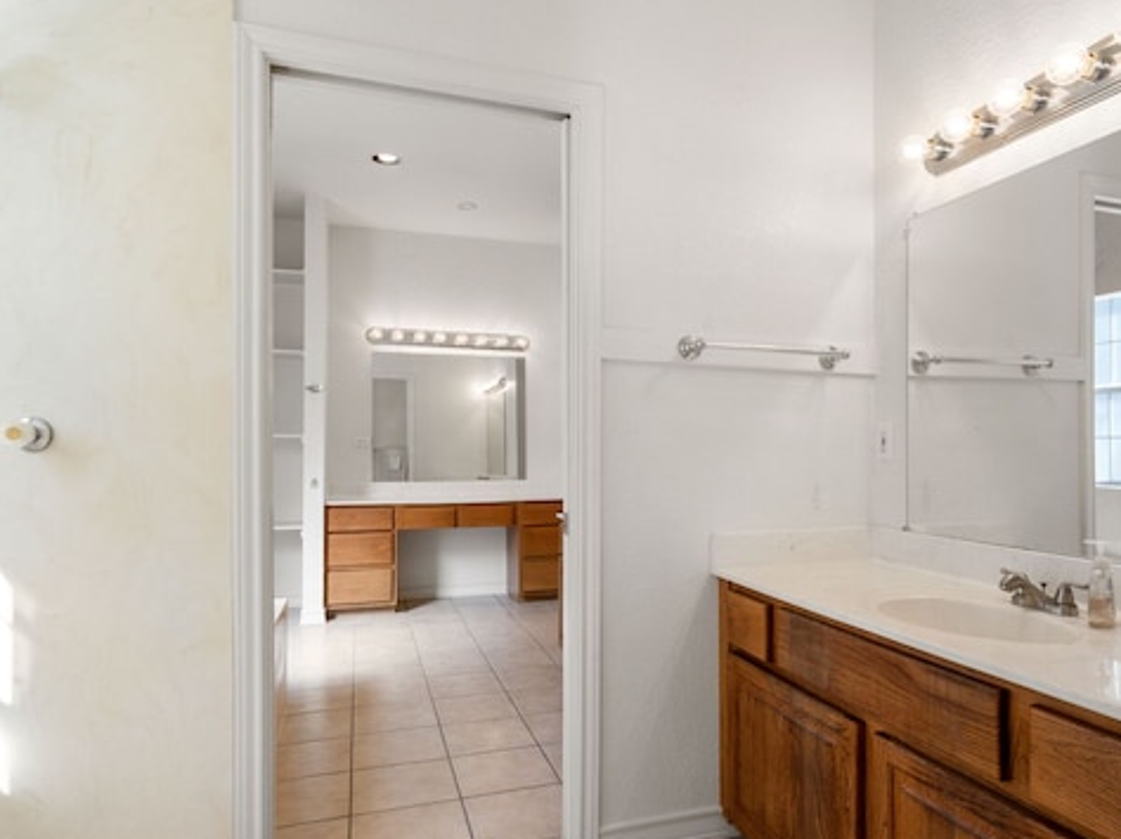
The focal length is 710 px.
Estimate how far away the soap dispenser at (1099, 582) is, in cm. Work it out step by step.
Edges: (1101, 545), (1101, 629)
Actual span ≈ 17.5 cm
Span in pixels = 629 − 545 = 84 px
Distance from the camera = focal length × actual span / span in pixels = 710 × 17.5 / 84 = 147.9 cm
